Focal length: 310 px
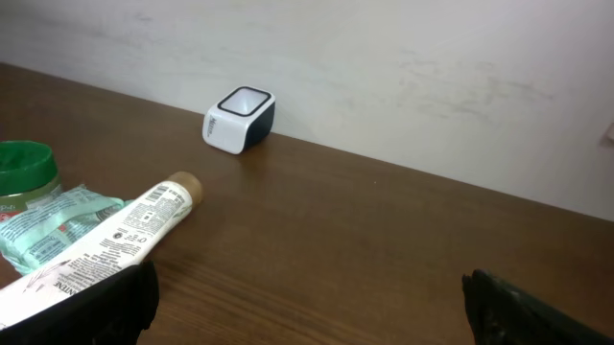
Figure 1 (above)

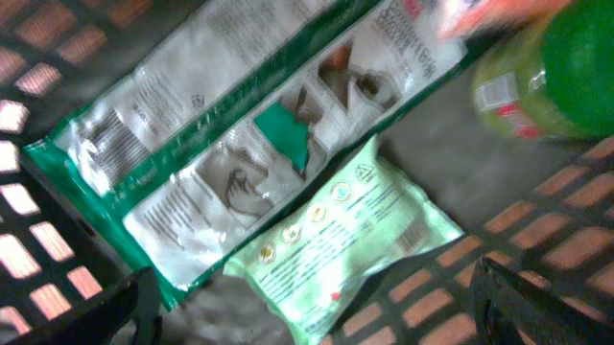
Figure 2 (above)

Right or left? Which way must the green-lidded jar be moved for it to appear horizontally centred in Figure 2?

Left

